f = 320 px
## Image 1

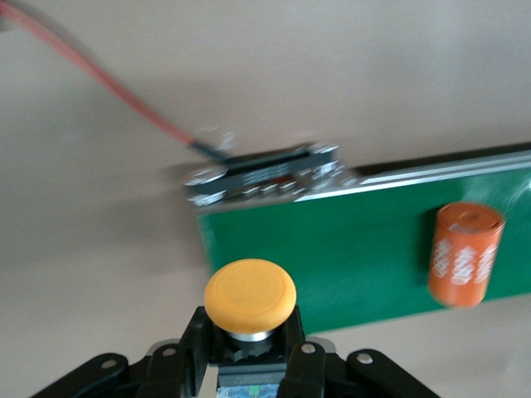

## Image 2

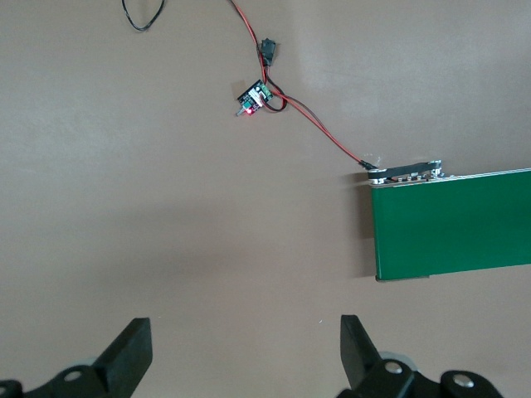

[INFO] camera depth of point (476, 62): 51 cm.
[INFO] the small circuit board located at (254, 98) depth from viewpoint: 52 cm.
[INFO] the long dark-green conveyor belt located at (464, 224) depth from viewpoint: 49 cm.
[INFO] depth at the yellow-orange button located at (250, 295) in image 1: 13 cm.
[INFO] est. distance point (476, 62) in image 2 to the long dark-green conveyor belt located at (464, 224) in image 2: 26 cm.
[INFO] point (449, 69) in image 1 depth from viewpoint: 29 cm.
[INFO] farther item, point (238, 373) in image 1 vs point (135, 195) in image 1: Point (135, 195) in image 1.
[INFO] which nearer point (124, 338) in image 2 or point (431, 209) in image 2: Point (124, 338) in image 2.
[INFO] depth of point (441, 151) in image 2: 54 cm.
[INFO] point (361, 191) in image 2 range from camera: 55 cm.
